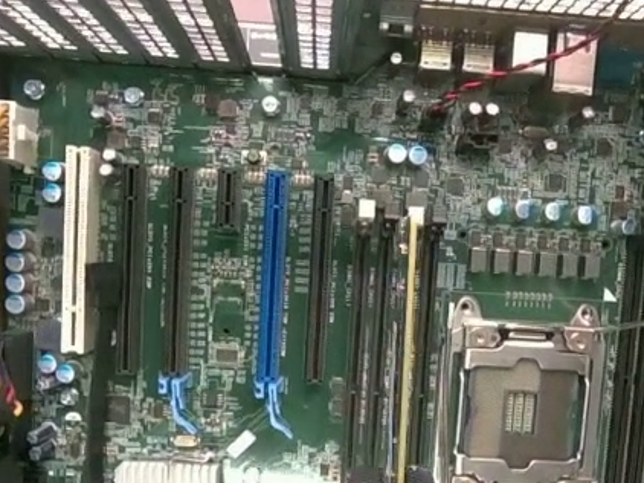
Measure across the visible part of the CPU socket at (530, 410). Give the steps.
Actual size ~ 7.7 cm
Edges: (436, 404), (598, 415)
Apparent size = sqrt((598 - 436)**2 + (415 - 404)**2) = 162 px
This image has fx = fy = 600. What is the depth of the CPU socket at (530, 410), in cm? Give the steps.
Depth = focal length * actual size / apparent size = 600 * 7.7 / 162 = 28.5 cm
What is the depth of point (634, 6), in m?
0.219
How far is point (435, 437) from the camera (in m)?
0.275
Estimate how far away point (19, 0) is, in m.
0.193
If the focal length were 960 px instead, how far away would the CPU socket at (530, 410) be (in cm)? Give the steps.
Depth = focal length * actual size / apparent size = 960 * 7.7 / 162 = 45.6 cm
